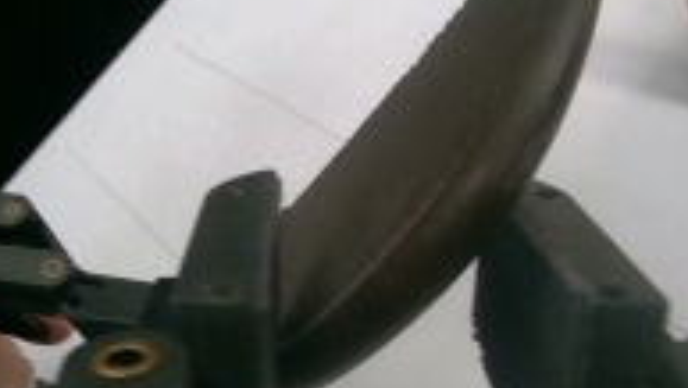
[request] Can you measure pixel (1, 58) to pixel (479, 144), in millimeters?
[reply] Estimated: 1131 mm.
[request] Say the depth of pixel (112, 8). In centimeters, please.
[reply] Its depth is about 114.1 cm.
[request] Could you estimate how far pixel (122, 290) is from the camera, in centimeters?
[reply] Roughly 18.3 cm from the viewpoint.
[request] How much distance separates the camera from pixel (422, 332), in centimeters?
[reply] Roughly 28.5 cm from the viewpoint.
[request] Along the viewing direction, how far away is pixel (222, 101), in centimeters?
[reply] 42.7 cm.
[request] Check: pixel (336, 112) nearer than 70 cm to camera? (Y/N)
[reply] Y
